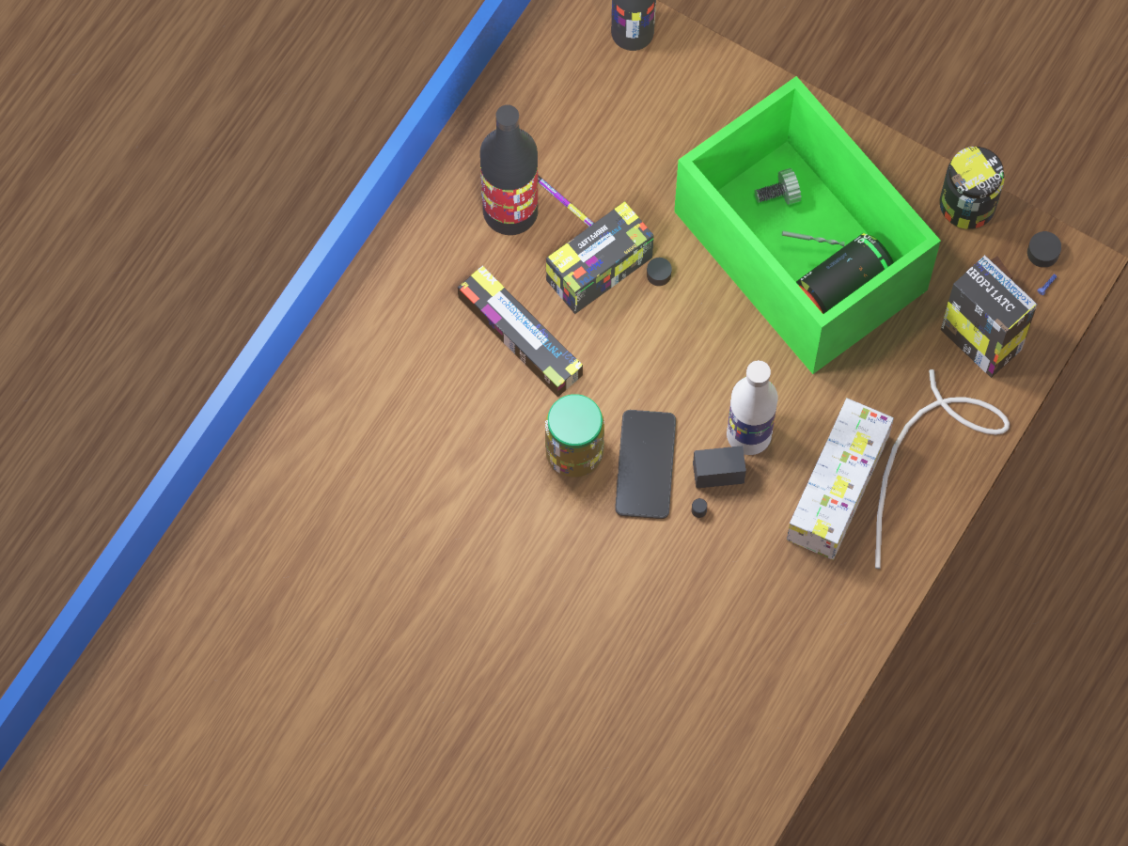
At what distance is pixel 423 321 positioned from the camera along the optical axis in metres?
4.66

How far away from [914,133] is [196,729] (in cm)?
169.9

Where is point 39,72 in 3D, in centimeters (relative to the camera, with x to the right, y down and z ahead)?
(-84.0, -56.1, 554.3)

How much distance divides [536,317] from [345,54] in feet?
3.43

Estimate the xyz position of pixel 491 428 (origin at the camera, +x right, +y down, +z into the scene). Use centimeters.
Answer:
(-9.7, 0.7, 460.9)

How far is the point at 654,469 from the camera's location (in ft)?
15.03

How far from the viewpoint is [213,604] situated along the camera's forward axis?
4.52 metres

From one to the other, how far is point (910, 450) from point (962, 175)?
1.228 ft

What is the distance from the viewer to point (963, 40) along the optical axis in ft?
18.26

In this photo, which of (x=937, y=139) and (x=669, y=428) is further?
(x=937, y=139)

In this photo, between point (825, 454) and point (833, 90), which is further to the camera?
point (833, 90)

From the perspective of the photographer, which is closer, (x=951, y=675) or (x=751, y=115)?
(x=751, y=115)

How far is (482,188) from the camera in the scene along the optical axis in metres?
4.62

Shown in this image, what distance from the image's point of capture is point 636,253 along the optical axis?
463.3 centimetres

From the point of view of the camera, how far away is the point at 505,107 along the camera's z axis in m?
4.44

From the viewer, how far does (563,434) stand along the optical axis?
4.47 metres

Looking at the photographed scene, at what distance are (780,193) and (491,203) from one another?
1.306 ft
